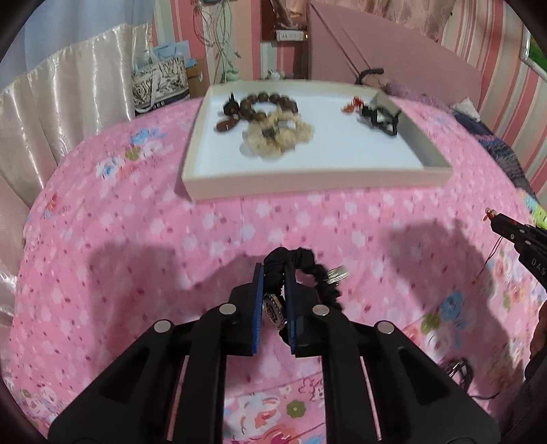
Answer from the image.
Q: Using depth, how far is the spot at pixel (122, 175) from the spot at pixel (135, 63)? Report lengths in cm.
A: Around 76 centimeters, point to point.
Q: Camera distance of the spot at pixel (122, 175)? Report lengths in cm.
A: I'd estimate 21 centimeters.
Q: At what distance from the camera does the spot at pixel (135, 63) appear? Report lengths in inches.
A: Its depth is about 21 inches.
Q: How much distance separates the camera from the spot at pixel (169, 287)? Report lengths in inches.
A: Depth: 6 inches.
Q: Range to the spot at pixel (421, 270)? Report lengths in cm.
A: 16 centimeters from the camera.
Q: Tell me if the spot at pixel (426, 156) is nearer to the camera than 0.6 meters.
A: yep
